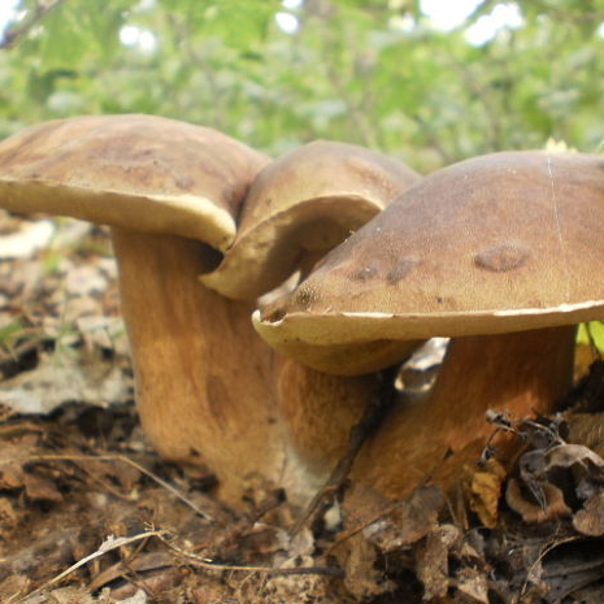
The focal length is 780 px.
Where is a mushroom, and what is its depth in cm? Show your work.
Pixel: (292, 244)
Edge pixels: (298, 494), (313, 143)
Apparent size = √((313 − 298)² + (494 − 143)²) = 351 px
Physical size ≈ 10.5 cm
Distance = focal length × physical size / apparent size = 780 × 10.5 / 351 = 23.3 cm
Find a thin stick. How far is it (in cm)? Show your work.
Pixel: (247, 568)
Edge pixels: (156, 535), (343, 576)
Apparent size = √((343 − 156)² + (576 − 535)²) = 191 px
Physical size ≈ 5.1 cm
Distance = focal length × physical size / apparent size = 780 × 5.1 / 191 = 20.8 cm
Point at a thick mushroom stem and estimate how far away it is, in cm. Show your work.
Pixel: (198, 364)
Edge pixels: (135, 231), (250, 478)
Apparent size = √((250 − 135)² + (478 − 231)²) = 272 px
Physical size ≈ 9.0 cm
Distance = focal length × physical size / apparent size = 780 × 9.0 / 272 = 25.8 cm
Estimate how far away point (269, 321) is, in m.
0.191
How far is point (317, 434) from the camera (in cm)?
25.2
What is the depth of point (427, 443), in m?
0.218
